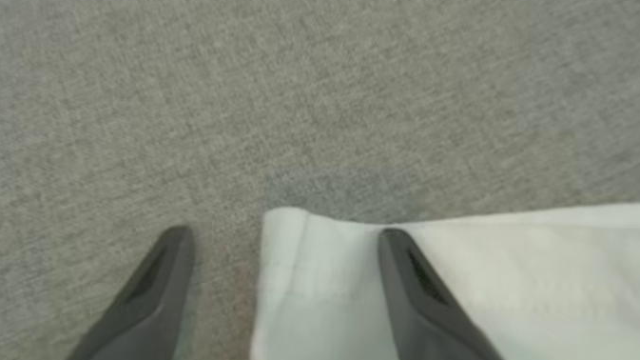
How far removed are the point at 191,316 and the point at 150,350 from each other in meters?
0.02

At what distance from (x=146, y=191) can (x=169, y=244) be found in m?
0.01

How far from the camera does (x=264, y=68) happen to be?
0.11 m

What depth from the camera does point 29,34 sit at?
0.11 metres

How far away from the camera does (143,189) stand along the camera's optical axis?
0.321 ft

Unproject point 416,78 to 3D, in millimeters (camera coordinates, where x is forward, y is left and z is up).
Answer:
(110, -22, 23)

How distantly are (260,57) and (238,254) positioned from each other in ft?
0.15

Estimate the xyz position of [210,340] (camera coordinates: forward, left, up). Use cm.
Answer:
(8.9, 2.2, -3.2)

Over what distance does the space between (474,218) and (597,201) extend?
1.05 inches

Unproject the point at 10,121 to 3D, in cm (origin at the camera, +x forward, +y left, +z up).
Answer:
(10.1, 7.2, 1.4)

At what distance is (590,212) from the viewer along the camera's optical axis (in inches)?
4.00

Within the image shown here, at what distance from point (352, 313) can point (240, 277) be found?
0.02m

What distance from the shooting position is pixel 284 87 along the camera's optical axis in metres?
0.11

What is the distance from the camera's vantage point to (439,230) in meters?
0.10

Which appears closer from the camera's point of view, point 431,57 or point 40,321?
point 40,321

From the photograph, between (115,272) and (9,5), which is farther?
(9,5)

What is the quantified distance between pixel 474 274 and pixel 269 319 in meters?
0.04

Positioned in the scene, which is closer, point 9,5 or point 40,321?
point 40,321

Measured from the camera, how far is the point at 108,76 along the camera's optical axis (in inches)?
4.18

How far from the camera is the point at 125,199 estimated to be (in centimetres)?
9.7

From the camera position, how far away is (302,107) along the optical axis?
10.6cm
